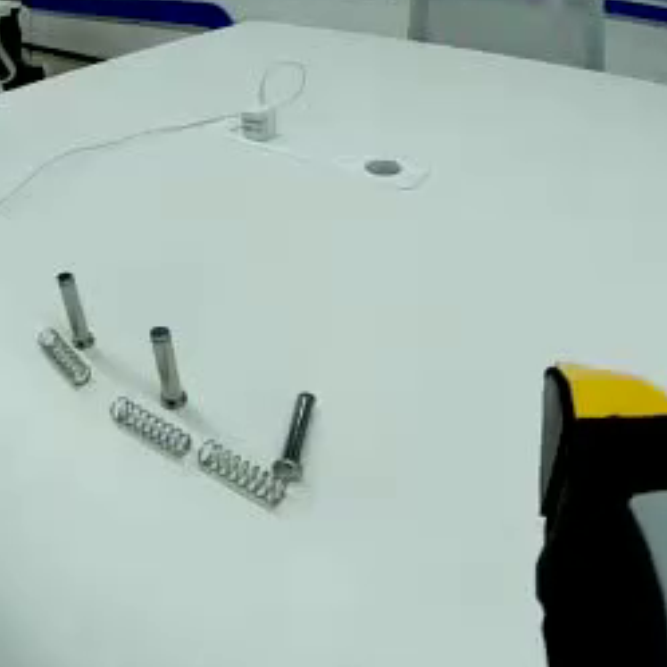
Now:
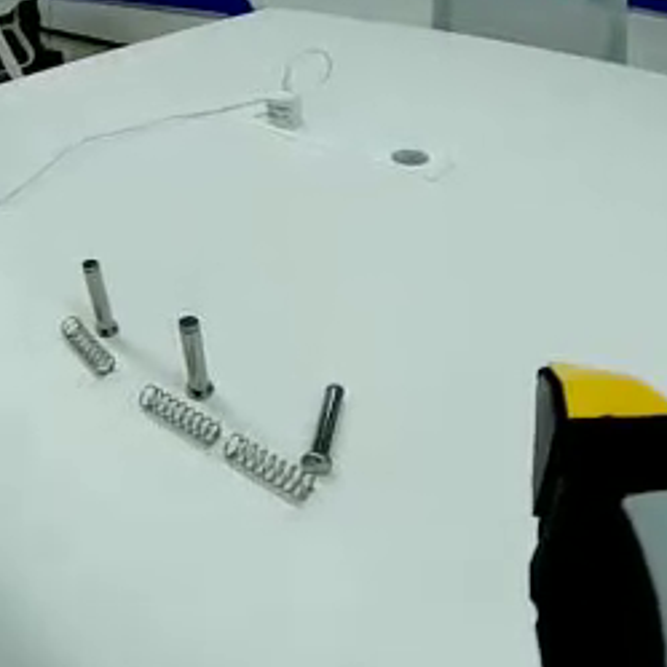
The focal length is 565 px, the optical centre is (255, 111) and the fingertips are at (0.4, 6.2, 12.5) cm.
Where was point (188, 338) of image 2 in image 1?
[160, 349]
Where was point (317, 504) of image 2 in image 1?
[293, 510]
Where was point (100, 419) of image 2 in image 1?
[76, 428]
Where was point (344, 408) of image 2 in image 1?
[315, 415]
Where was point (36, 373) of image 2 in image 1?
[15, 384]
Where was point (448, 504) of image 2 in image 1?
[423, 508]
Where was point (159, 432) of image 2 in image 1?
[132, 442]
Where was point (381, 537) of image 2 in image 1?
[356, 541]
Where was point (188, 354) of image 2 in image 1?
[161, 365]
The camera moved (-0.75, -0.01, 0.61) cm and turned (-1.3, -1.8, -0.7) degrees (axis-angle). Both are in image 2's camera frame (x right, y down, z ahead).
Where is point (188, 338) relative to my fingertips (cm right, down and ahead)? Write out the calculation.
Match in image 1: (160, 349)
Lens distortion: too large to triangulate
Estimated depth: about 28.9 cm
Right of the camera: about -3.6 cm
Down from the camera: about 12.4 cm
Offset = (right, down, depth) - fingertips = (-3.6, 12.4, 28.9) - (0.4, 6.2, 12.5) = (-4.0, 6.2, 16.4) cm
Between the fingers? no
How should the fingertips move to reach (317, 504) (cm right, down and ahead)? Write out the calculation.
Match in image 1: (293, 510)
Lens distortion: too large to triangulate
Estimated depth: about 23.0 cm
Right of the camera: about 3.1 cm
Down from the camera: about 19.5 cm
Offset = (right, down, depth) - fingertips = (3.1, 19.5, 23.0) - (0.4, 6.2, 12.5) = (2.7, 13.3, 10.5) cm
Between the fingers? no
